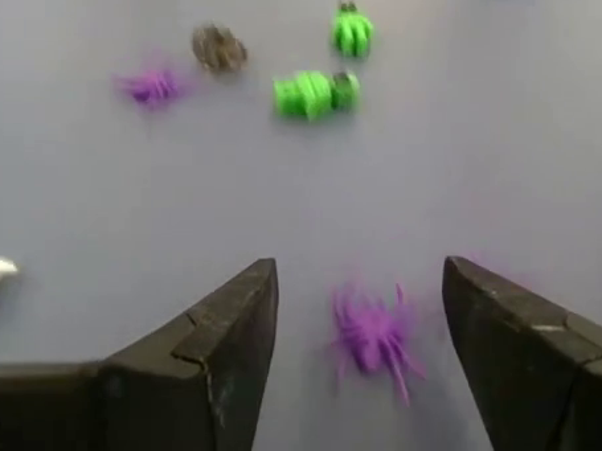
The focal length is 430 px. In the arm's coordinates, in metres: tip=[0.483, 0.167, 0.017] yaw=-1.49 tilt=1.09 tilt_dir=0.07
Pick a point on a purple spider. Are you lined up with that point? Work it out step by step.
Purple spider: at (375, 335)
Where the gripper would land if it went straight down: (353, 318)
Offset right in the image ≈ 0.006 m
Offset up in the image ≈ -0.005 m
Image right, in the arm's axes = (cos(yaw), sin(yaw)) = (cos(-1.49), sin(-1.49)) = (0.081, -0.997)
Image up, in the arm's axes = (-sin(yaw), cos(yaw)) = (0.997, 0.081)
Move = offset right × image right + offset up × image up = 0.006 × (0.081, -0.997) + (-0.005) × (0.997, 0.081) = (-0.004, -0.006) m
Goal = tip + move = (0.483, 0.167) + (-0.004, -0.006) = (0.479, 0.161) m
Distance to move = √((-0.004)² + (-0.006)²) = 0.007 m
Lined up (within 0.02 m)? 0.007 < 0.02, so yes
